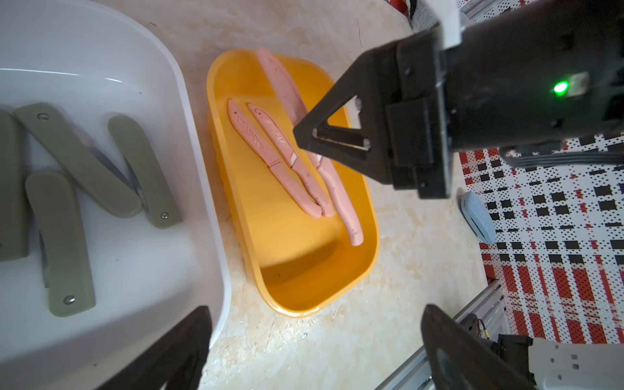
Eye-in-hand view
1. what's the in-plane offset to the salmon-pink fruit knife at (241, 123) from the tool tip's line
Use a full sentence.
The in-plane displacement between the gripper axis and the salmon-pink fruit knife at (241, 123) amounts to 8.6 centimetres to the left and 3.9 centimetres up.
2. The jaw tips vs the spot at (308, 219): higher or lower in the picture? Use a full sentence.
In the picture, the jaw tips appear lower than the spot at (308, 219).
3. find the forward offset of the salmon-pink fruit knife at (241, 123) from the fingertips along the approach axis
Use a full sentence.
To be level with the salmon-pink fruit knife at (241, 123), the gripper must still advance 20.2 centimetres.
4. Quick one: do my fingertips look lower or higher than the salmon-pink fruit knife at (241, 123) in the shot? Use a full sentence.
In the shot, the fingertips appear lower than the salmon-pink fruit knife at (241, 123).
